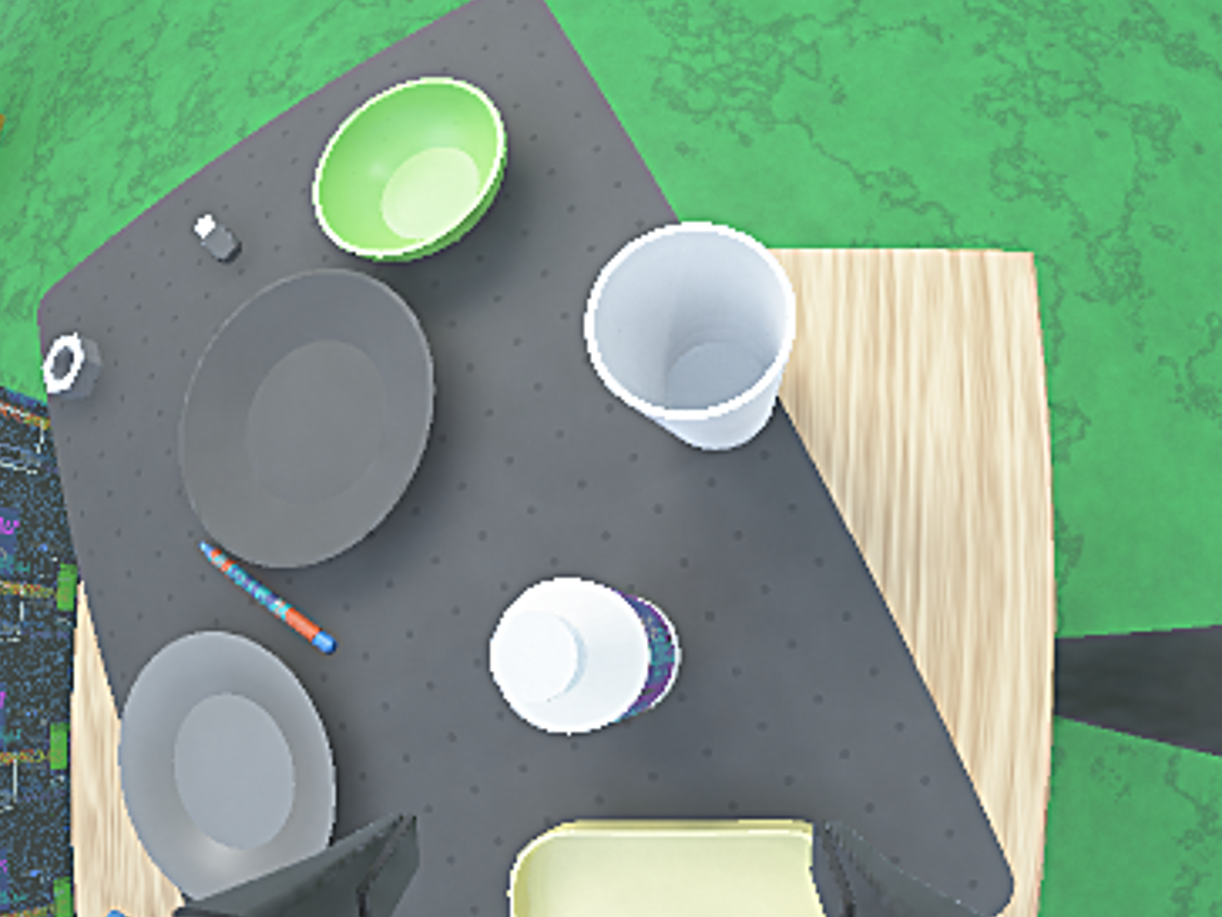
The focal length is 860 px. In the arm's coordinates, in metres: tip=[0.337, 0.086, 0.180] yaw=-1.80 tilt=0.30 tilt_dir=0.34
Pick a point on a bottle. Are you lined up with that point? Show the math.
Bottle: pixel (599, 656)
Spot straight below the gripper: (723, 737)
Gap right in the picture: about -0.033 m
Gap up in the picture: about 0.039 m
Picture right, in the arm's axes = (cos(yaw), sin(yaw)) = (cos(-1.80), sin(-1.80)) = (-0.227, -0.974)
Picture up, in the arm's axes = (-sin(yaw), cos(yaw)) = (0.974, -0.227)
Move = gap right * picture right + gap up * picture up = -0.033 * (-0.227, -0.974) + 0.039 * (0.974, -0.227) = (0.045, 0.023) m
Goal = tip + move = (0.337, 0.086) + (0.045, 0.023) = (0.382, 0.109) m
Distance to move = sqrt(0.045^2 + 0.023^2) = 0.051 m
Lined up (within 0.02 m)? 0.051 >= 0.02, so no
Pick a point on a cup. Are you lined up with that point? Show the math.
Cup: pixel (693, 330)
Spot straight below the gripper: (723, 737)
Gap right in the picture: about -0.012 m
Gap up in the picture: about 0.190 m
Picture right, in the arm's axes = (cos(yaw), sin(yaw)) = (cos(-1.80), sin(-1.80)) = (-0.227, -0.974)
Picture up, in the arm's axes = (-sin(yaw), cos(yaw)) = (0.974, -0.227)
Move = gap right * picture right + gap up * picture up = -0.012 * (-0.227, -0.974) + 0.190 * (0.974, -0.227) = (0.188, -0.031) m
Goal = tip + move = (0.337, 0.086) + (0.188, -0.031) = (0.525, 0.055) m
Distance to move = sqrt(0.188^2 + (-0.031)^2) = 0.191 m
Lined up (within 0.02 m)? 0.191 >= 0.02, so no
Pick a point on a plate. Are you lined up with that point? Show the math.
Plate: pixel (223, 764)
Spot straight below the gripper: (723, 737)
Gap right in the picture: about -0.278 m
Gap up in the picture: about -0.032 m
Picture right, in the arm's axes = (cos(yaw), sin(yaw)) = (cos(-1.80), sin(-1.80)) = (-0.227, -0.974)
Picture up, in the arm's axes = (-sin(yaw), cos(yaw)) = (0.974, -0.227)
Move = gap right * picture right + gap up * picture up = -0.278 * (-0.227, -0.974) + (-0.032) * (0.974, -0.227) = (0.032, 0.278) m
Goal = tip + move = (0.337, 0.086) + (0.032, 0.278) = (0.369, 0.364) m
Distance to move = sqrt(0.032^2 + 0.278^2) = 0.280 m
Lined up (within 0.02 m)? 0.280 >= 0.02, so no
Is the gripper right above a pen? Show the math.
Pen: pixel (270, 599)
Spot straight below the gripper: (723, 737)
Gap right in the picture: about -0.244 m
Gap up in the picture: about 0.062 m
Picture right, in the arm's axes = (cos(yaw), sin(yaw)) = (cos(-1.80), sin(-1.80)) = (-0.227, -0.974)
Picture up, in the arm's axes = (-sin(yaw), cos(yaw)) = (0.974, -0.227)
Move = gap right * picture right + gap up * picture up = -0.244 * (-0.227, -0.974) + 0.062 * (0.974, -0.227) = (0.116, 0.224) m
Goal = tip + move = (0.337, 0.086) + (0.116, 0.224) = (0.453, 0.310) m
Distance to move = sqrt(0.116^2 + 0.224^2) = 0.252 m
Lined up (within 0.02 m)? 0.252 >= 0.02, so no
